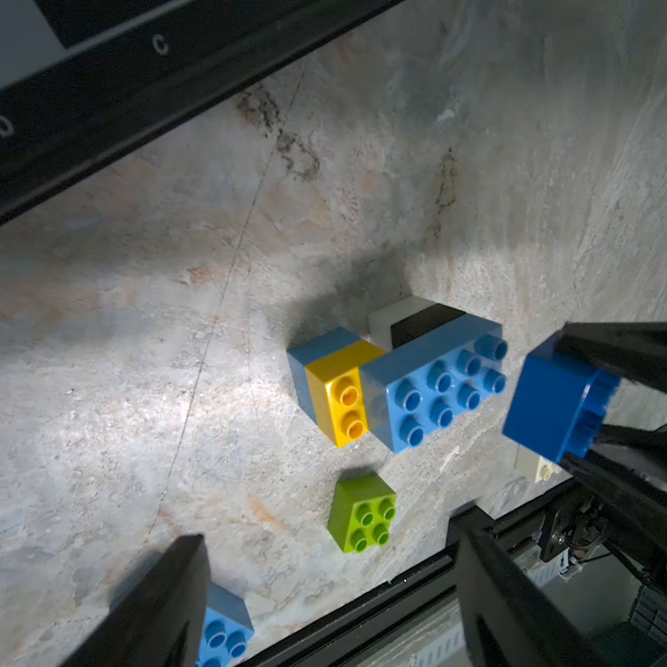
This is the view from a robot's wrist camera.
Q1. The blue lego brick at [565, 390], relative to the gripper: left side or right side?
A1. right

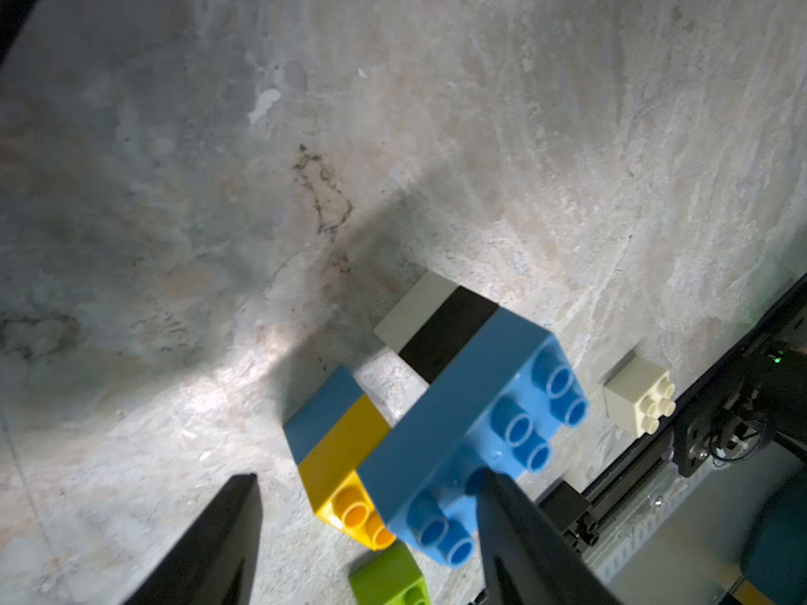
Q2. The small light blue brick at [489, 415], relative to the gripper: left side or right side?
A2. right

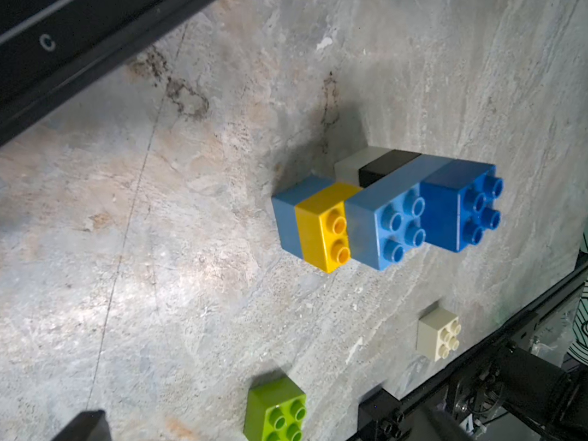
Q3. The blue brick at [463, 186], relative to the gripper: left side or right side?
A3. right

